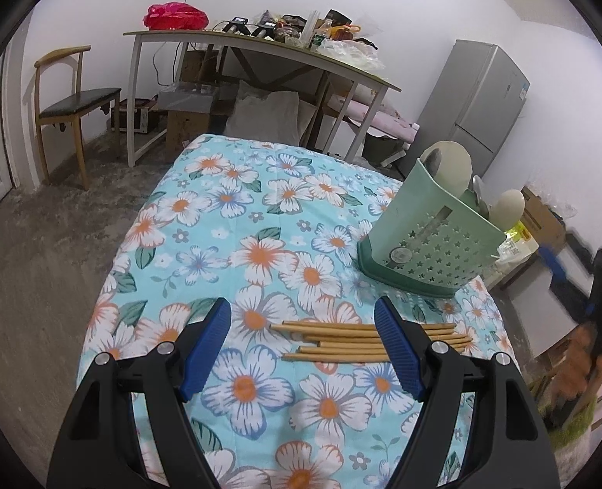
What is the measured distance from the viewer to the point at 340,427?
14.5 centimetres

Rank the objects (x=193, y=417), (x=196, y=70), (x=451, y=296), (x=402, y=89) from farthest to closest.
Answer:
(x=402, y=89) → (x=196, y=70) → (x=451, y=296) → (x=193, y=417)

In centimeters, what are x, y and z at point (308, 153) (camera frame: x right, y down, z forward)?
(1.4, -16.9, 42.1)

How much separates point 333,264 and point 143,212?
0.23 m

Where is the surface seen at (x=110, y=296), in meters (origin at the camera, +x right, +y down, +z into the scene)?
(-0.171, 0.048, 0.160)

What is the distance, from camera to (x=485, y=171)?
1.73 metres

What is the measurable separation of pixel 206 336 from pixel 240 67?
6.704 ft

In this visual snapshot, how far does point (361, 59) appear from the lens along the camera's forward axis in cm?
75.6

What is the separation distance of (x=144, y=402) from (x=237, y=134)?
53.89 inches

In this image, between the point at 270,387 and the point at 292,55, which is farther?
the point at 292,55

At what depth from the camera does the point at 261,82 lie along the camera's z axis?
4.959 feet

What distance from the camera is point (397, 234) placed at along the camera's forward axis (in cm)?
24.4

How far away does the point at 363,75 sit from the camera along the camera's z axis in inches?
29.21

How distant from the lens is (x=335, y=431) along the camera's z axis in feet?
0.47

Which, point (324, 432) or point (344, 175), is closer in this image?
point (324, 432)

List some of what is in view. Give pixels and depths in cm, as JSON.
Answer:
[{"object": "chopsticks", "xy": [341, 341], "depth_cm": 20.2}, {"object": "floral worktop", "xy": [232, 227], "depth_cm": 25.9}, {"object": "green holder", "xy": [427, 242], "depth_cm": 23.7}]

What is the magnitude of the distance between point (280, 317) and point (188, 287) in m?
0.08

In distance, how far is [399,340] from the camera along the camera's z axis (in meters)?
0.08
